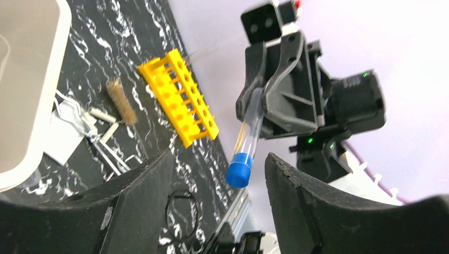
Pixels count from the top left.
### What's the camera depth reading for the yellow tube rack?
~22.8in

### What's the camera depth reading for the tan-bristled brush?
~16.9in

### What's the camera depth reading for the blue-capped vial?
~4.7in

### What's the camera depth reading for the beige bin?
~9.8in

### The yellow tube rack: how wide?
~4.1in

